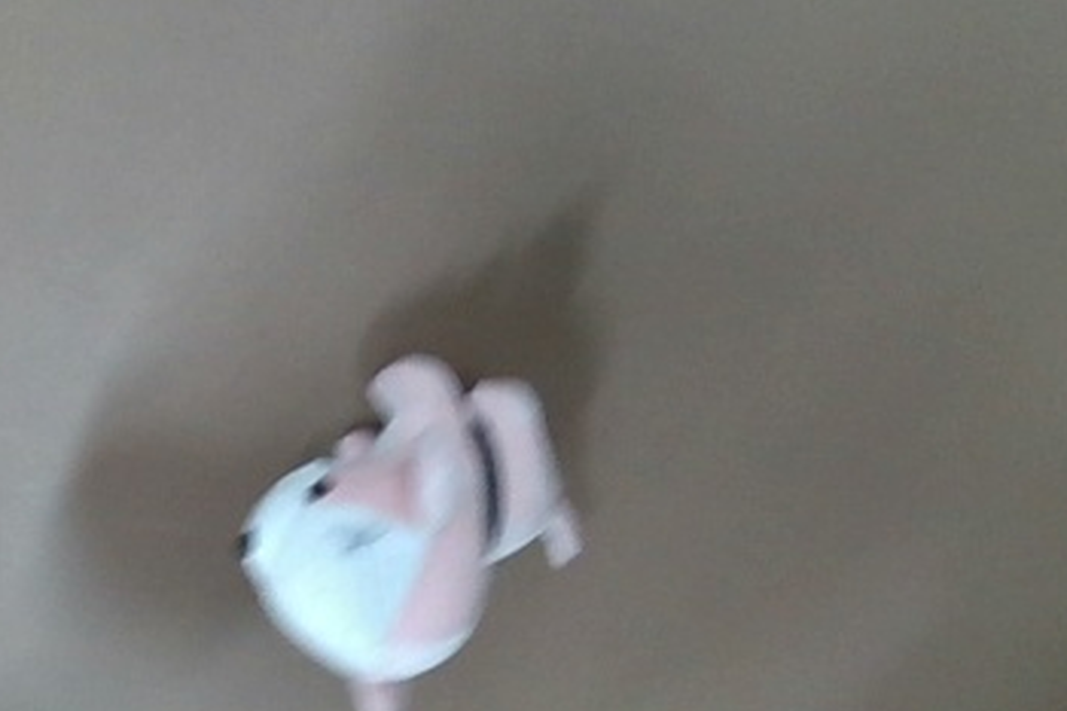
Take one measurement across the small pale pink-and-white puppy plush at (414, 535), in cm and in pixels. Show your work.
Actual span: about 9.9 cm
Endpoints: (333, 455), (483, 603)
Apparent span = sqrt((483 - 333)^2 + (603 - 455)^2) = 211 px
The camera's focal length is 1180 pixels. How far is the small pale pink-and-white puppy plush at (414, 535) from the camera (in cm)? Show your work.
Distance from the camera = focal length * actual span / apparent span = 1180 * 9.9 / 211 = 55.4 cm
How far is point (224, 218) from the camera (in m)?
0.61
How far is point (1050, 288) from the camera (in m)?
0.58
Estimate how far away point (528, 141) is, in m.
0.57
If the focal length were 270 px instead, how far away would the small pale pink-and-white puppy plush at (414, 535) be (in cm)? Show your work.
Distance from the camera = focal length * actual span / apparent span = 270 * 9.9 / 211 = 12.7 cm
